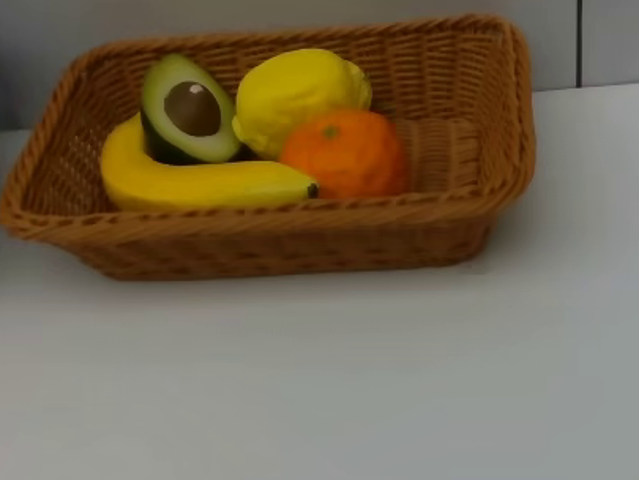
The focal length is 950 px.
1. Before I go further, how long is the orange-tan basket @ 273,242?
The longest measurement of the orange-tan basket @ 273,242 is around 299mm.
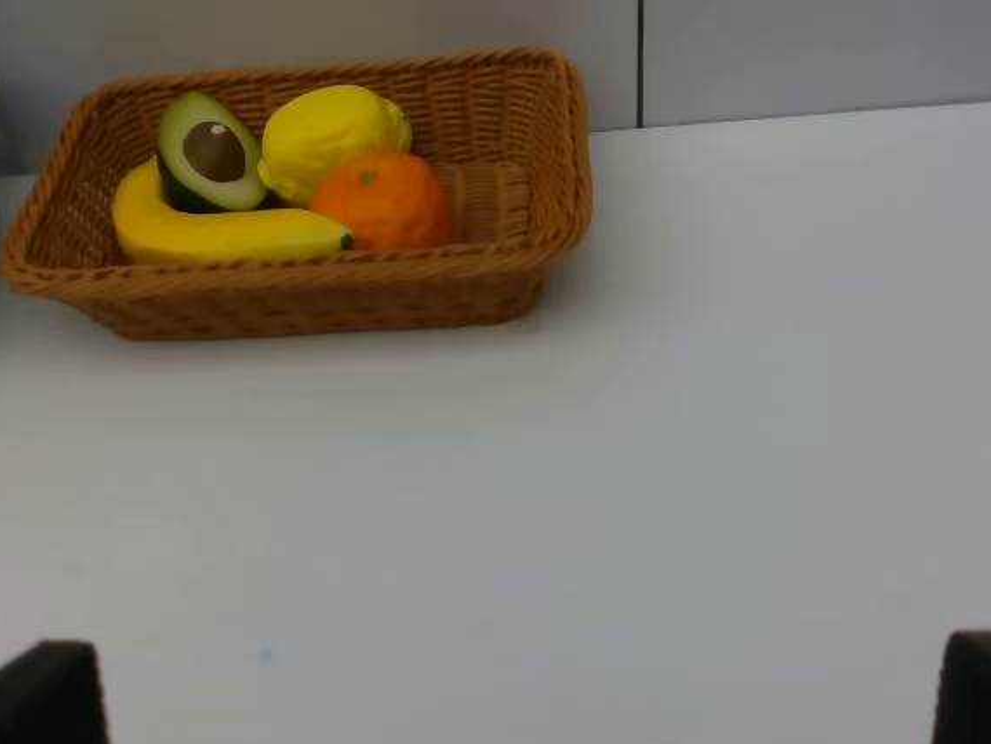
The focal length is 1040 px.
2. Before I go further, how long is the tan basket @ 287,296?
The longest measurement of the tan basket @ 287,296 is around 300mm.
